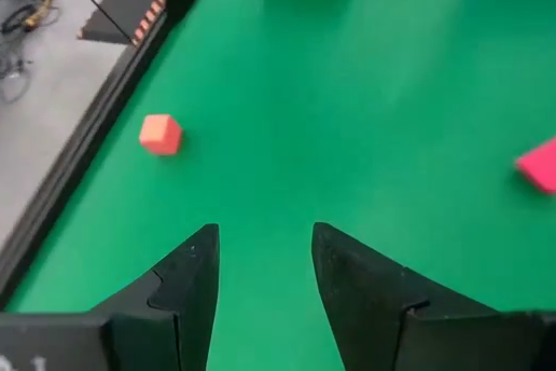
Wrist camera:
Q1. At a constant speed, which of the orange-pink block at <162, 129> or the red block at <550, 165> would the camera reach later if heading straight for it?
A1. The orange-pink block.

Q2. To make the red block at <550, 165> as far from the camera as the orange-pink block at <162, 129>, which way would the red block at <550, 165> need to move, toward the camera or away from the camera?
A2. Away from the camera.

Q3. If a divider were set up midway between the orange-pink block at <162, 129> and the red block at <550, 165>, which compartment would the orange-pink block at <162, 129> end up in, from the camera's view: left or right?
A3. Left.

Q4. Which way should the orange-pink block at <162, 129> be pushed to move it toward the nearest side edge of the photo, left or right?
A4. Left.

